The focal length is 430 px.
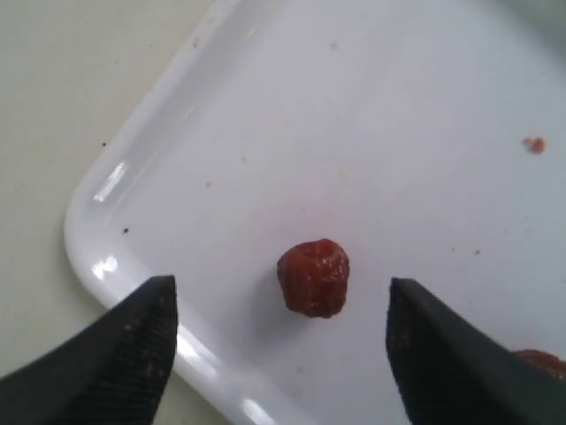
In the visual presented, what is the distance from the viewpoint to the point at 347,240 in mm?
166

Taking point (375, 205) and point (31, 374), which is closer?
point (31, 374)

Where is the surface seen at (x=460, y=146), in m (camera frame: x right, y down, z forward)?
(0.064, -0.016, 0.157)

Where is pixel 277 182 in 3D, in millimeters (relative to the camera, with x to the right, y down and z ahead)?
(-2, -4, 167)

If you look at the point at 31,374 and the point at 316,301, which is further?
the point at 316,301

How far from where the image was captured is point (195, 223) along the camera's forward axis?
174 millimetres

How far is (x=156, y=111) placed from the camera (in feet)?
0.540

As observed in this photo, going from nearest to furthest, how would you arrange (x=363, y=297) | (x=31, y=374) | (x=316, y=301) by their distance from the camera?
(x=31, y=374) < (x=316, y=301) < (x=363, y=297)

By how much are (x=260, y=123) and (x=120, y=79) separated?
0.059 meters

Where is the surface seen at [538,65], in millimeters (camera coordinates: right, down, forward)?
(88, -44, 151)

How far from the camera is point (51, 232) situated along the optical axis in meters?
0.186

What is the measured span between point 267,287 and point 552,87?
0.409 ft

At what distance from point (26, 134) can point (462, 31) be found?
17.4 cm

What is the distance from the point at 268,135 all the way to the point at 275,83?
0.064ft

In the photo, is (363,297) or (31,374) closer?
(31,374)

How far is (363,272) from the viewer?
6.55 inches

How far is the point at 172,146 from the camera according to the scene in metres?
0.170

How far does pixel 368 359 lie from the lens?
0.558 ft

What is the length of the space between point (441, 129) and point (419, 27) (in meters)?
0.037

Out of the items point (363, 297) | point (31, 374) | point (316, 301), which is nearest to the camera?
point (31, 374)

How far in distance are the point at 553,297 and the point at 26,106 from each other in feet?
0.709

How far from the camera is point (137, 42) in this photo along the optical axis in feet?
0.562

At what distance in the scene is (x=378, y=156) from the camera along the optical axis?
16.1cm
